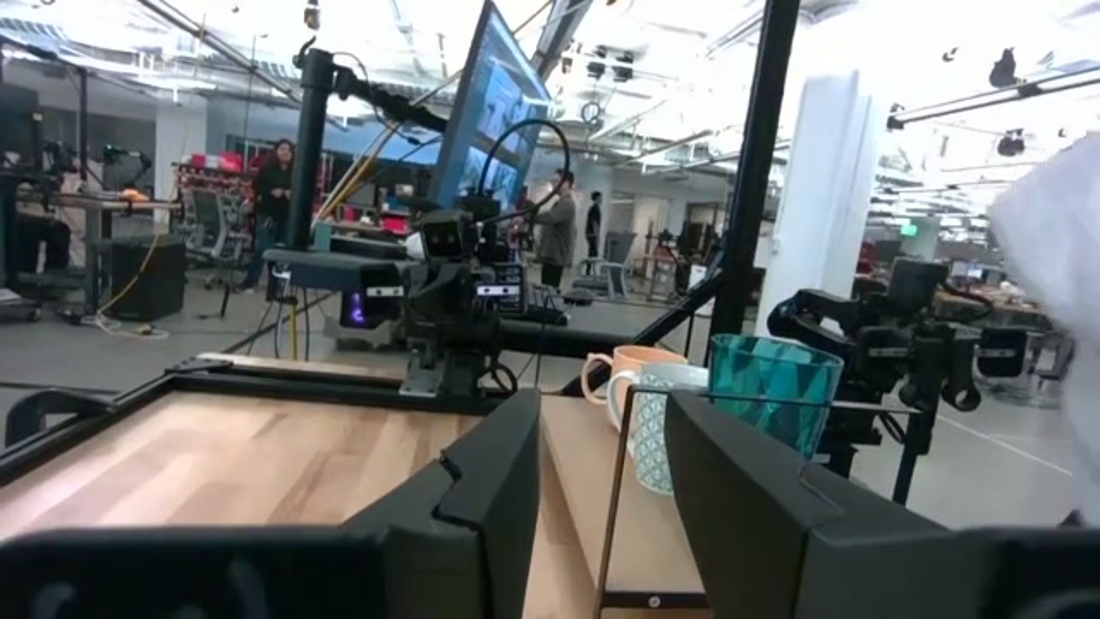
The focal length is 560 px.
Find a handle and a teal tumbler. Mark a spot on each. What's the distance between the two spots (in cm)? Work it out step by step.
Handle: pixel (593, 398), depth ≈ 67.4 cm
Teal tumbler: pixel (765, 368), depth ≈ 36.0 cm
Gap in the image plane ≈ 11.1 cm
Depth gap = 67.4 − 36.0 = 31.4 cm
Distance = √(gap in the image plane² + depth gap²) = √(11.1² + 31.4²) = 33.3 cm
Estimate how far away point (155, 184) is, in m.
4.229
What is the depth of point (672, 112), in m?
4.420
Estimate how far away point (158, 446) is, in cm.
44.2
